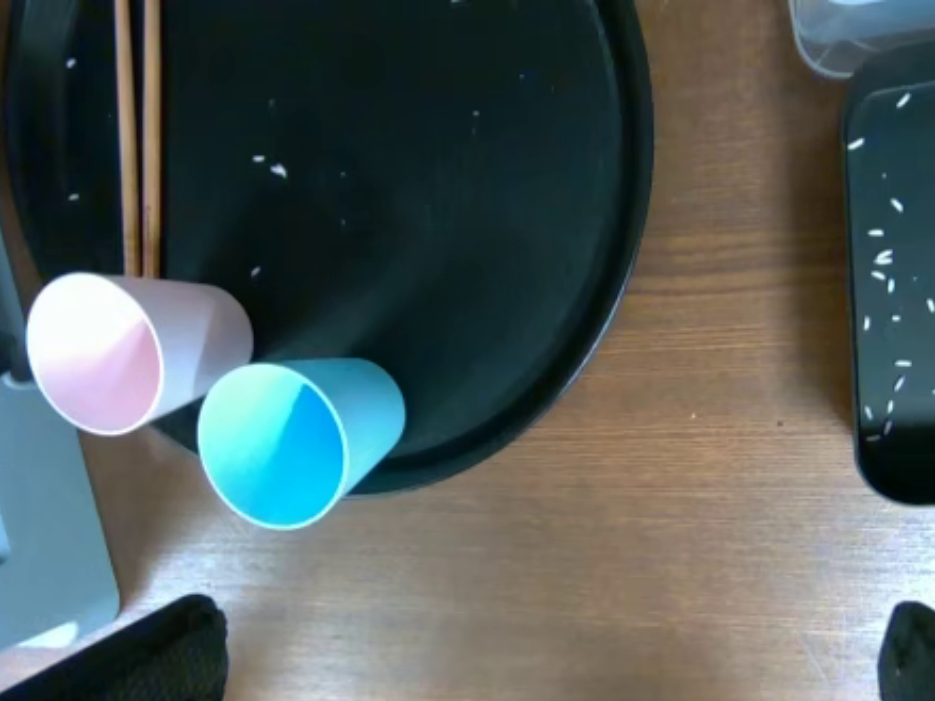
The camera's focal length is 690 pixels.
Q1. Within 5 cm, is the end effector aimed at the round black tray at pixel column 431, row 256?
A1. no

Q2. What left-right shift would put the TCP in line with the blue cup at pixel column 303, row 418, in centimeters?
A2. 13.4 to the left

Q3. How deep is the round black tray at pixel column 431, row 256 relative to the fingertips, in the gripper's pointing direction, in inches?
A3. 11.2

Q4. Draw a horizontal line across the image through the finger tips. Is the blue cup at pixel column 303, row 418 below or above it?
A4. above

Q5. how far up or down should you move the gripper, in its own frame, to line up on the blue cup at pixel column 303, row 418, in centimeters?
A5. 10.0 down

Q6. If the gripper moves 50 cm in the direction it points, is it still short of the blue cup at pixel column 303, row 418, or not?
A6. no

